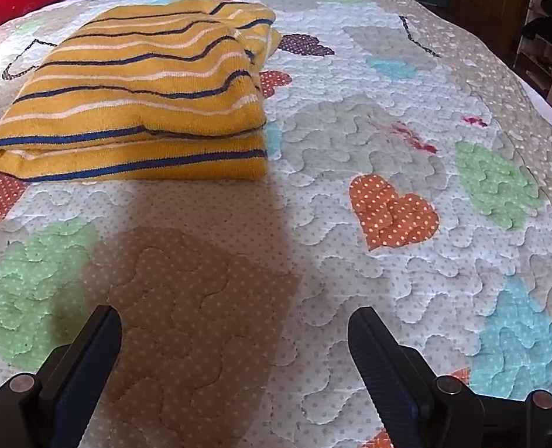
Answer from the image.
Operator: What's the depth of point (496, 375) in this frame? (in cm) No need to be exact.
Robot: ~14cm
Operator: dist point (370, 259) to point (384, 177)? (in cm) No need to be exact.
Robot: ~7cm
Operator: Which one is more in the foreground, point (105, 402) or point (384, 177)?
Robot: point (105, 402)
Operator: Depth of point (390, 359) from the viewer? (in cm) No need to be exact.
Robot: ~9cm
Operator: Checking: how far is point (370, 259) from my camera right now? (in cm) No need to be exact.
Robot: ~19cm
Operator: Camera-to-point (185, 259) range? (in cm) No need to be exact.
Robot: ~18cm
